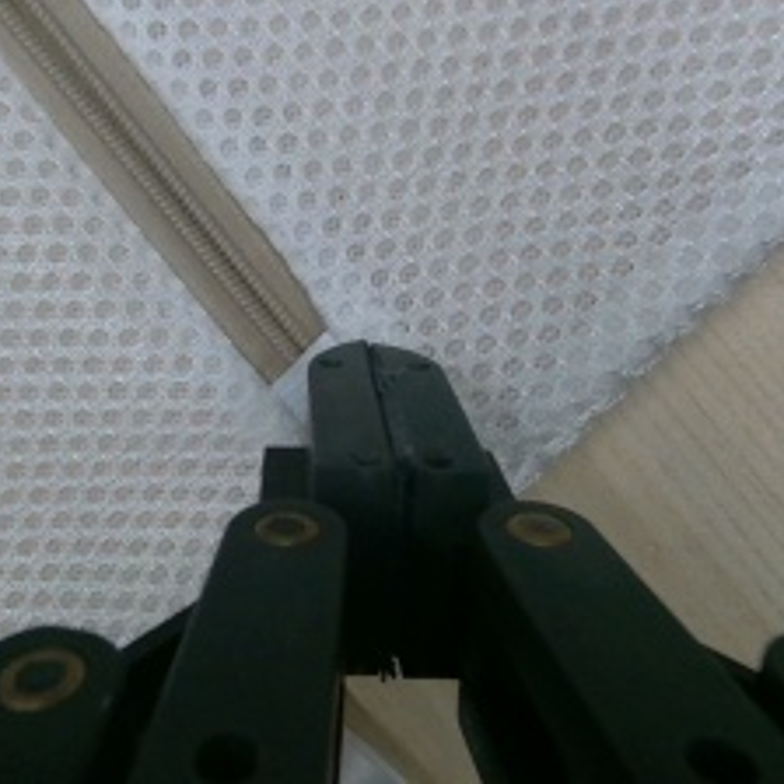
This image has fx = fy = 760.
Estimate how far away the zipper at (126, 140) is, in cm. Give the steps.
True size ≈ 1.5 cm
Edges: (91, 169), (165, 110)
Size in pixels = sqrt((165 - 91)^2 + (169 - 110)^2) = 95 px
Depth = focal length * true size / size in pixels = 760 * 1.5 / 95 = 12.0 cm
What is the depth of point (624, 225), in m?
0.093
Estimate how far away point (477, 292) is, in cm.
9.6
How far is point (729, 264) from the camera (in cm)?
10.6
